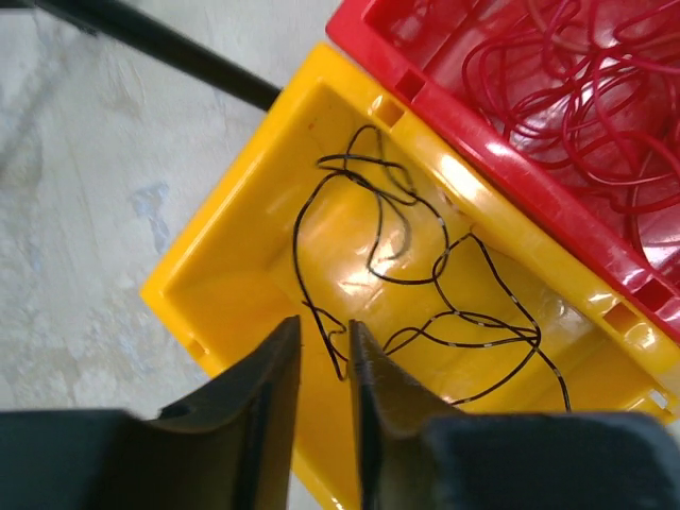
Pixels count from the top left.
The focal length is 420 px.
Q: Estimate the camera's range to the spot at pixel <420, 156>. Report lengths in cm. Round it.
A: 13 centimetres
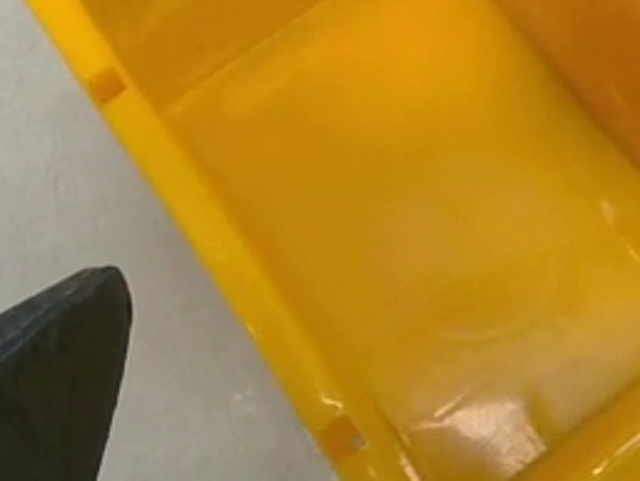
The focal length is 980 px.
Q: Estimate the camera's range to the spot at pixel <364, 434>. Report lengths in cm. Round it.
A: 19 centimetres
